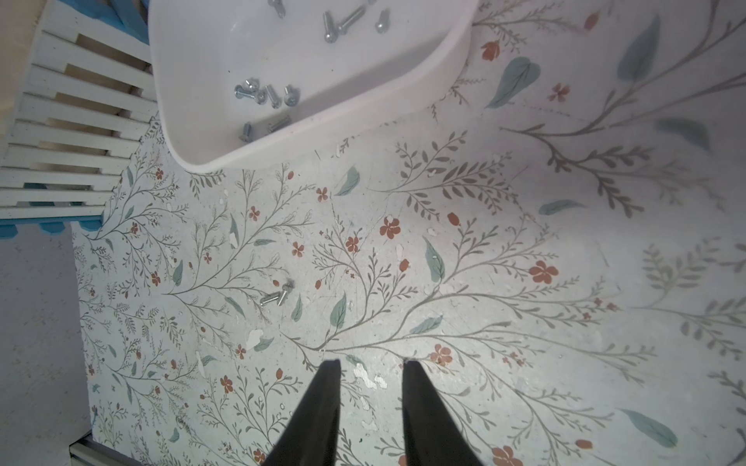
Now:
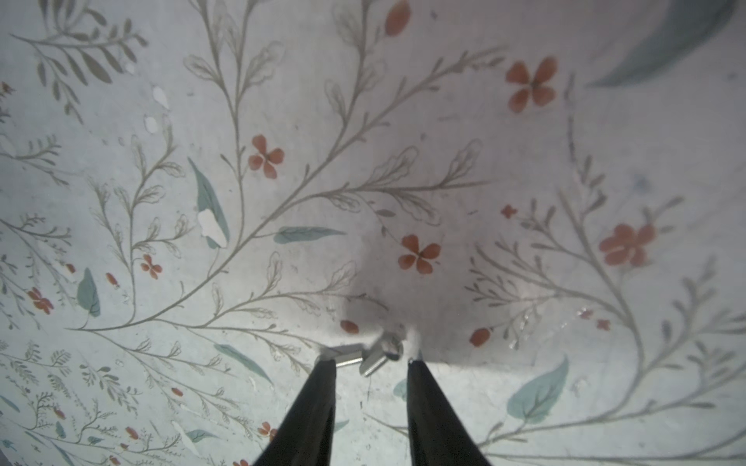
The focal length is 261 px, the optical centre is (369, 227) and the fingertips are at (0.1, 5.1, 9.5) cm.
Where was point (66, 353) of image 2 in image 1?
[157, 309]
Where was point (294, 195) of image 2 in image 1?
[261, 227]
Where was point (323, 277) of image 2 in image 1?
[268, 260]
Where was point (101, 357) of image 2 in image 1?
[173, 310]
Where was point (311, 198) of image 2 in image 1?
[266, 228]
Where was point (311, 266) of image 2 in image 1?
[264, 255]
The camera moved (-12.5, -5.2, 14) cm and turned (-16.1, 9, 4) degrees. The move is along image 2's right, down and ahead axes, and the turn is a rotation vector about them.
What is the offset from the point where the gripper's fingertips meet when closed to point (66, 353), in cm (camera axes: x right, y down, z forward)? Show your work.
Match in image 1: (157, 309)
Lens distortion: small
Corrected for the turn = (157, 309) rotated by (16.1, -9, -4) degrees = (99, 257)
Parallax in y = 257 - 353 = -96 px
Pixels from centre = 257 - 227 = 30 px
Depth = (focal length × move down - pixels from centre × move ahead) / parallax = (261 × (-5.2) - 30 × 14) / (-96) = (-1357.2 - 420) / (-96) = -1777.2 / (-96) = 18.5 cm
Right of the camera ≈ -21.5 cm
Down from the camera ≈ 8.3 cm
From the fingertips = (right, down, depth) - fingertips = (-21.5, 8.3, 18.5) - (0.1, 5.1, 9.5) = (-21.6, 3.2, 9.0) cm
Would the fingertips close on that exact spot? no
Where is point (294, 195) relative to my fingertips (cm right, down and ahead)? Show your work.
Match in image 1: (261, 227)
Lens distortion: small
Corrected for the turn = (261, 227) rotated by (16.1, -9, -4) degrees = (201, 159)
Parallax in x = 201 - 294 = -93 px
Pixels from centre = 201 - 369 = -168 px
Depth = (focal length × move right - pixels from centre × move ahead) / parallax = (261 × (-12.5) - (-168) × 14) / (-93) = (-3262.5 - (-2352)) / (-93) = -910.5 / (-93) = 9.8 cm
Right of the camera = (x - centre x) × depth / focal length = (294 - 369) × 9.8 / 261 = -2.8 cm
Down from the camera = (y - centre y) × depth / focal length = (195 - 227) × 9.8 / 261 = -1.2 cm
From the fingertips = (right, down, depth) - fingertips = (-2.8, -1.2, 9.8) - (0.1, 5.1, 9.5) = (-2.9, -6.3, 0.3) cm
Would the fingertips close on that exact spot? no
